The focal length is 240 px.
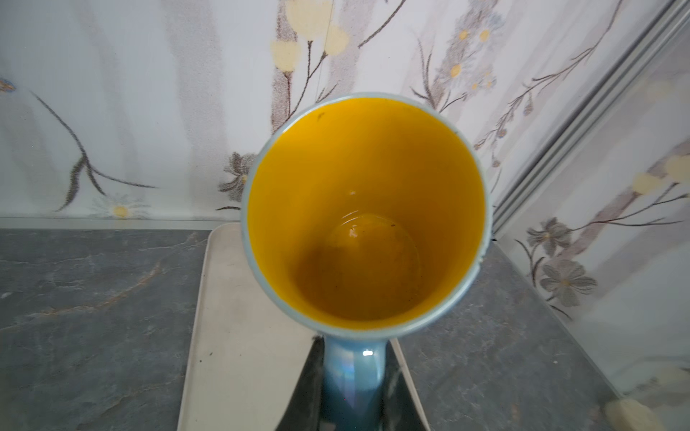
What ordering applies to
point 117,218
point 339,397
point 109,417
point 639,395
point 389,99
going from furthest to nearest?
point 639,395 > point 117,218 > point 109,417 > point 389,99 > point 339,397

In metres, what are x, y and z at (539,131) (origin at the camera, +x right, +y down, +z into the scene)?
(0.444, -0.183, 0.575)

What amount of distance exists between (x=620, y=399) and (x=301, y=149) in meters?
0.63

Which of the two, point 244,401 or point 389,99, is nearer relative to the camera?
point 389,99

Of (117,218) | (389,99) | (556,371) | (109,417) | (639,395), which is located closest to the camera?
(389,99)

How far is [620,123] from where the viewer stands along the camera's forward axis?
50.4cm

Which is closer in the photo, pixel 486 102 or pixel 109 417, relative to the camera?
pixel 109 417

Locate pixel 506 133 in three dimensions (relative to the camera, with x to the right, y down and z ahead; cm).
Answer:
(35.0, -17.0, 55.0)

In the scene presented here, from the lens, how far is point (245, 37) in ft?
1.01

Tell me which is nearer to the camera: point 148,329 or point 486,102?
point 148,329

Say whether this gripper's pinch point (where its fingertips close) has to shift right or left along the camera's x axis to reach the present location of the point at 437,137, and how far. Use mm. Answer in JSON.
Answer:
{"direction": "right", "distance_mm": 34}

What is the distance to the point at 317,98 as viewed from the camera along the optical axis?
1.251ft

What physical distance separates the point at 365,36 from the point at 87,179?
45.2 cm

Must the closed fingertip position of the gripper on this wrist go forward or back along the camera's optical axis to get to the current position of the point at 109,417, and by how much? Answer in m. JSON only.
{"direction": "forward", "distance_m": 0.140}

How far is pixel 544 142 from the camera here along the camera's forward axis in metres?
0.60

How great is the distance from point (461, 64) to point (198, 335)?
21.73 inches

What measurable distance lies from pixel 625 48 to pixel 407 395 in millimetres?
761

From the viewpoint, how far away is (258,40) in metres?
0.31

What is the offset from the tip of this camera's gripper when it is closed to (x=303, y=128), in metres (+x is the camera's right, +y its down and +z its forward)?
(-0.020, -0.084, 0.007)

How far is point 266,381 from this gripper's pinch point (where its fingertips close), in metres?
0.26

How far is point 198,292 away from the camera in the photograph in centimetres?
33.8

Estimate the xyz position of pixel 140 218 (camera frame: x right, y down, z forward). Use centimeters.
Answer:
(-36.6, 0.9, 41.2)

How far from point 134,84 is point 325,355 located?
400 mm

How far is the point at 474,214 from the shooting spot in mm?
83

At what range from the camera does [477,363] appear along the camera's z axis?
39.4 cm

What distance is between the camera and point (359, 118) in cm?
10.6

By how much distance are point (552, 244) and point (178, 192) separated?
0.84 meters
